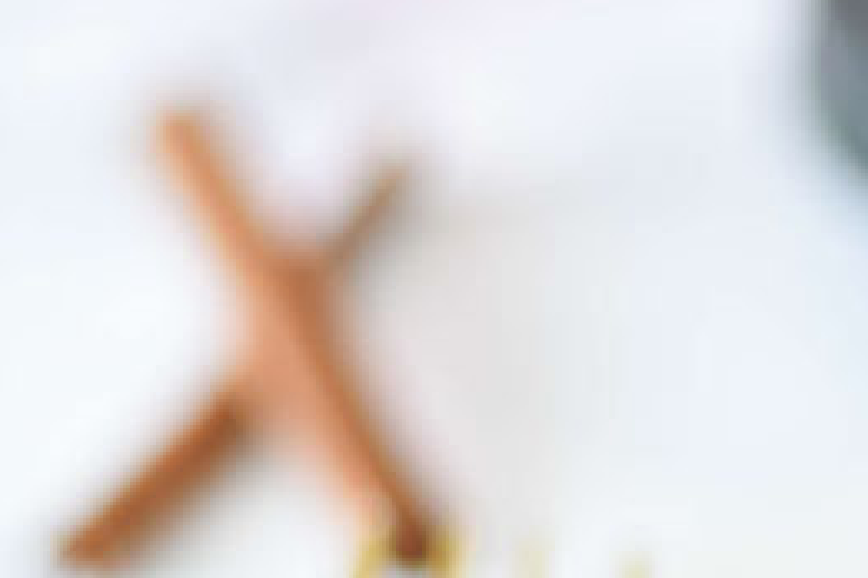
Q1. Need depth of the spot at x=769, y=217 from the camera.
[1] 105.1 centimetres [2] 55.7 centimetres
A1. [2] 55.7 centimetres

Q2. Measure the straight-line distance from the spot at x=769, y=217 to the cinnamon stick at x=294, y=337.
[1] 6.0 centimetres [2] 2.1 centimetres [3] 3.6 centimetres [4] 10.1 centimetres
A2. [1] 6.0 centimetres

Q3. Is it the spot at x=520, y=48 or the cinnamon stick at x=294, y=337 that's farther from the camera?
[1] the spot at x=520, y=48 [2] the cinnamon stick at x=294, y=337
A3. [1] the spot at x=520, y=48

